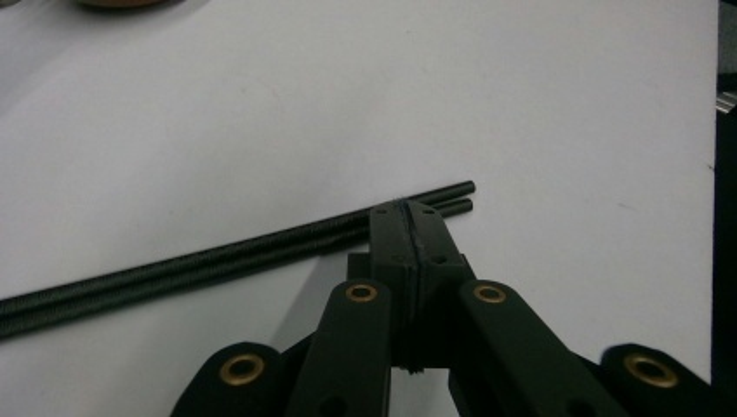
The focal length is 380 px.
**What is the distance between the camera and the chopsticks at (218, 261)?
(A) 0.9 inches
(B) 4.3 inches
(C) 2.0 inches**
(B) 4.3 inches

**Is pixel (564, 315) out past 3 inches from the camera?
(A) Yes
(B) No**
(A) Yes

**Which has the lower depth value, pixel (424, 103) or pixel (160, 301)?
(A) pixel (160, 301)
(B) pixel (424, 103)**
(A) pixel (160, 301)

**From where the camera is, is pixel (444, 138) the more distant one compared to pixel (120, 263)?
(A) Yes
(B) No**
(A) Yes

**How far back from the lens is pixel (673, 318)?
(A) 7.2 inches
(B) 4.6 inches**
(B) 4.6 inches

